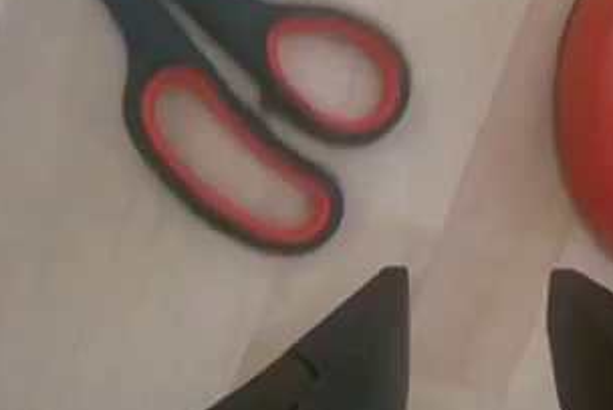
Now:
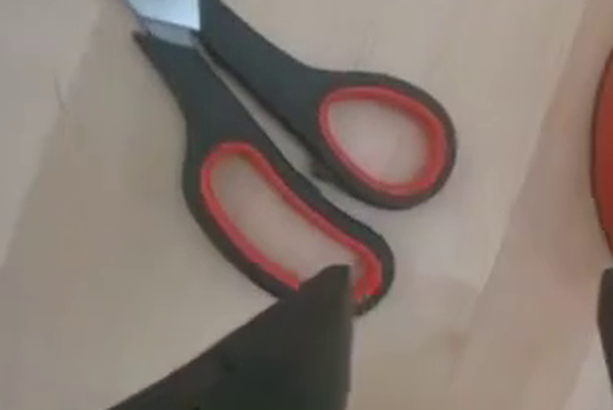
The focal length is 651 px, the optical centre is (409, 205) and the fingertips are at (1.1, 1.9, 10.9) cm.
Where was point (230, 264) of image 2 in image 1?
[175, 198]
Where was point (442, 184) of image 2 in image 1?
[396, 122]
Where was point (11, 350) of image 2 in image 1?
out of view
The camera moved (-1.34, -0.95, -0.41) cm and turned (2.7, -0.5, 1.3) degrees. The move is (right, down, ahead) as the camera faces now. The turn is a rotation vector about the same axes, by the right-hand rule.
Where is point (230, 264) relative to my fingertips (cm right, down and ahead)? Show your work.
In image 1: (175, 198)
Lens distortion: small
Corrected for the turn = (175, 198) rotated by (-2.7, 0.5, -1.3) degrees = (181, 234)
Parallax in x = 181 - 230 = -49 px
Pixels from centre = 181 - 409 = -228 px
Depth = (focal length * move right - pixels from centre * move ahead) / parallax = (651 * (-1.34) - (-228) * (-0.41)) / (-49) = (-872.34 - 93.48) / (-49) = -965.82 / (-49) = 19.7 cm
Right of the camera = (x - centre x) * depth / focal length = (230 - 409) * 19.7 / 651 = -5.4 cm
Down from the camera = (y - centre y) * depth / focal length = (264 - 205) * 19.7 / 651 = 1.8 cm
From the fingertips = (right, down, depth) - fingertips = (-5.4, 1.8, 19.7) - (1.1, 1.9, 10.9) = (-6.5, -0.1, 8.8) cm
Between the fingers? no
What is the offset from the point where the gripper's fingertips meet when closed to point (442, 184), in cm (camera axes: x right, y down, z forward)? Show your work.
In image 1: (396, 122)
Lens distortion: small
Corrected for the turn = (396, 122) rotated by (-2.7, 0.5, -1.3) degrees = (400, 153)
Parallax in x = 400 - 442 = -42 px
Pixels from centre = 400 - 409 = -9 px
Depth = (focal length * move right - pixels from centre * move ahead) / parallax = (651 * (-1.34) - (-9) * (-0.41)) / (-42) = (-872.34 - 3.69) / (-42) = -876.03 / (-42) = 20.9 cm
Right of the camera = (x - centre x) * depth / focal length = (442 - 409) * 20.9 / 651 = 1.1 cm
Down from the camera = (y - centre y) * depth / focal length = (184 - 205) * 20.9 / 651 = -0.7 cm
From the fingertips = (right, down, depth) - fingertips = (1.1, -0.7, 20.9) - (1.1, 1.9, 10.9) = (0.0, -2.6, 10.0) cm
Between the fingers? no
